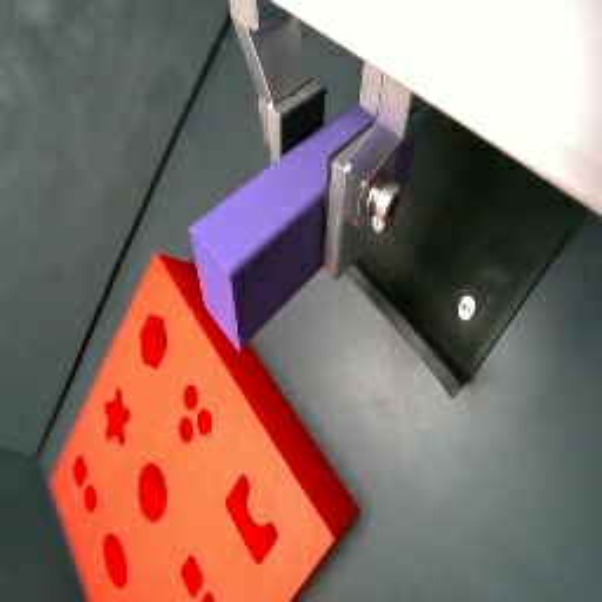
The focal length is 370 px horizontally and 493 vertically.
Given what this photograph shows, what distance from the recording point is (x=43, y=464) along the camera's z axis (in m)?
0.477

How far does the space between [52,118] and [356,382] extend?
34.8 cm

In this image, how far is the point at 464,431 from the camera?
0.242 m

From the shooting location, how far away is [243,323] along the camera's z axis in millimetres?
132

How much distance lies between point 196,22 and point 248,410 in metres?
0.285

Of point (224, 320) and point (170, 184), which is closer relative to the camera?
point (224, 320)

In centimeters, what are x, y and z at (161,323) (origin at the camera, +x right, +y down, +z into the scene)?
(-12.2, 1.4, 33.7)

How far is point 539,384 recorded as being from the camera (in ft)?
0.731

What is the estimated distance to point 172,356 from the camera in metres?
0.306

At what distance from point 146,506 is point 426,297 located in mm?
266

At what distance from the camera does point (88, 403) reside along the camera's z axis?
35.9cm

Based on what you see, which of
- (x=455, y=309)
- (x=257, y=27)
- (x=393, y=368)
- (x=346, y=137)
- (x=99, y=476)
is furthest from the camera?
(x=99, y=476)

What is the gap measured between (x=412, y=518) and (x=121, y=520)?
0.817 ft

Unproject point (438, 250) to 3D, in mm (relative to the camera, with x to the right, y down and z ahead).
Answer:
(98, -27, 250)

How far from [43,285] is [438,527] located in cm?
43.3

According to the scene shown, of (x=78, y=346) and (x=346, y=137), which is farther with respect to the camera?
(x=78, y=346)

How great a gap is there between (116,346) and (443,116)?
12.13 inches

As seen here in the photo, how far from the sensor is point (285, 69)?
0.447 feet

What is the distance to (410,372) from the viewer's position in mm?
261

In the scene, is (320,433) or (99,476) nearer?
(320,433)

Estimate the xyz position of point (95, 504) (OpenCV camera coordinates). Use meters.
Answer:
(-0.196, 0.148, 0.359)

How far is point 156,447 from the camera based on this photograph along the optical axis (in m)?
0.309

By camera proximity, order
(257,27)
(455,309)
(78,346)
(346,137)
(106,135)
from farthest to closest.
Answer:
(78,346) → (106,135) → (455,309) → (346,137) → (257,27)
